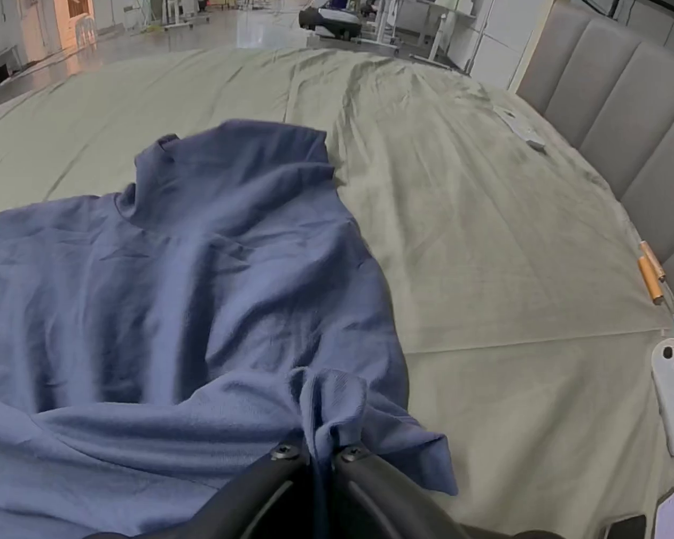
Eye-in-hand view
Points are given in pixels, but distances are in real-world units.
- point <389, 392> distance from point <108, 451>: 6.1 inches
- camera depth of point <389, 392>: 6.1 inches
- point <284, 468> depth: 2.9 inches
